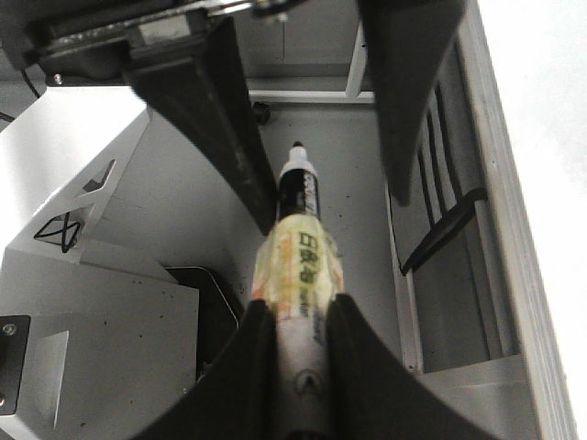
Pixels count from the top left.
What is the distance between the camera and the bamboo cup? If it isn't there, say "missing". missing
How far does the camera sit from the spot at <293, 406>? 9 cm
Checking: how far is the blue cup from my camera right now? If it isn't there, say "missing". missing
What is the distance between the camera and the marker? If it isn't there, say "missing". 12 cm
